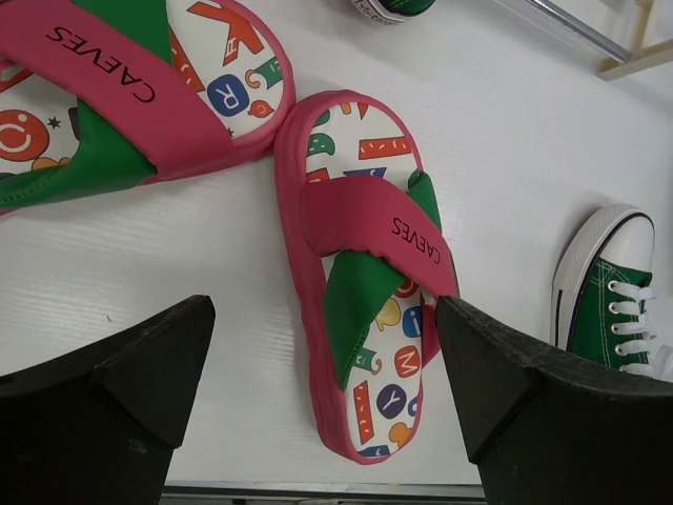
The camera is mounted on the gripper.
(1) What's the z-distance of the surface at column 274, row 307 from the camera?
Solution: Its depth is about 294 millimetres.
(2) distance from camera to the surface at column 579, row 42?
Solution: About 360 millimetres.
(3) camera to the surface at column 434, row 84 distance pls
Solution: Roughly 317 millimetres from the viewpoint.
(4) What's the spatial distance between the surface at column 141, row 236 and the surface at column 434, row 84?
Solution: Just about 240 millimetres.
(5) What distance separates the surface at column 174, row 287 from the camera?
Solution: It's roughly 269 millimetres from the lens.
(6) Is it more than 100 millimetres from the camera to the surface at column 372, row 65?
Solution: yes
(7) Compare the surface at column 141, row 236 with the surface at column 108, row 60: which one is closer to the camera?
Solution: The surface at column 108, row 60.
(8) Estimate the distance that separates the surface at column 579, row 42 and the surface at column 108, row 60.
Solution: About 378 millimetres, straight-line.
